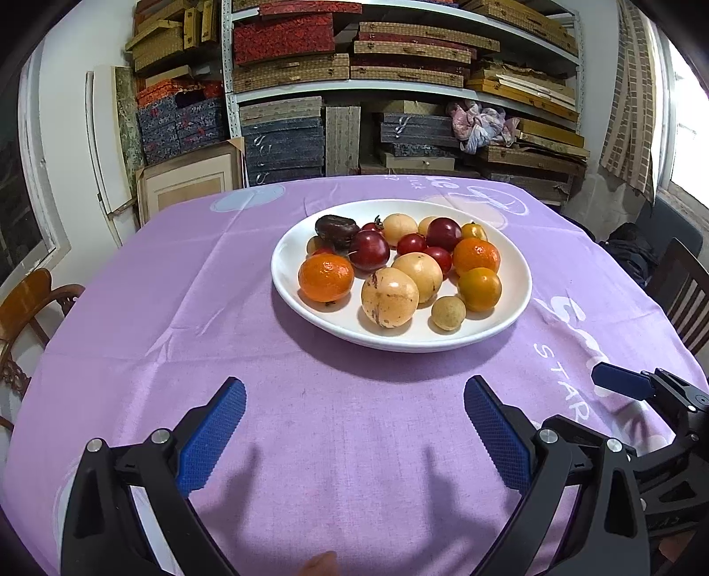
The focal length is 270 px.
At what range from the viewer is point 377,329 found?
0.214 meters

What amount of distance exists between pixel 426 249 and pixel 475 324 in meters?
0.090

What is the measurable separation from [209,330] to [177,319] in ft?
0.167

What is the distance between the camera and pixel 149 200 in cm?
104.6

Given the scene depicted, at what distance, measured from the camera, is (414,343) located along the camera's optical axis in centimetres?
16.6

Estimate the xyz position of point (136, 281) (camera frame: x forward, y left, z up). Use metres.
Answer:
(0.298, 0.316, 0.029)

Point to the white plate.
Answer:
(288, 284)

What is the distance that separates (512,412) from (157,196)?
155.5 cm

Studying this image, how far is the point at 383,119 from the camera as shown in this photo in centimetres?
105.7

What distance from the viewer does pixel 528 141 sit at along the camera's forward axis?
3.180ft

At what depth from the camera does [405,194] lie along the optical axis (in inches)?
19.21

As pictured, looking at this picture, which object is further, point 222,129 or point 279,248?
point 222,129

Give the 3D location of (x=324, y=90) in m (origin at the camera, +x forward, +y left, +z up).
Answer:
(0.941, 0.138, 0.940)

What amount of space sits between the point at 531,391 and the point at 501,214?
14.72 inches

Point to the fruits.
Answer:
[401, 266]

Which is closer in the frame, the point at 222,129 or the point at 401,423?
the point at 401,423

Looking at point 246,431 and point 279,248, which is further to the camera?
point 279,248

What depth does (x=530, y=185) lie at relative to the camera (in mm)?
1138

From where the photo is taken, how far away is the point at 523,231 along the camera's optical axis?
0.380 meters
